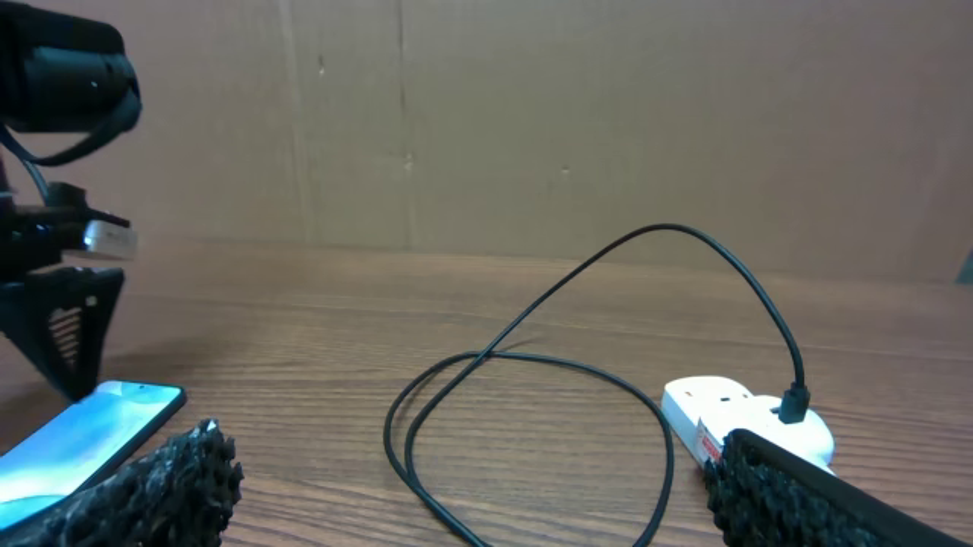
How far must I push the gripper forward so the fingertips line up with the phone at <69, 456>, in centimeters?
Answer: 16.6 cm.
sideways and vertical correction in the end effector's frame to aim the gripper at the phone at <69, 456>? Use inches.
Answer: 10.7 in to the left; 6.7 in down.
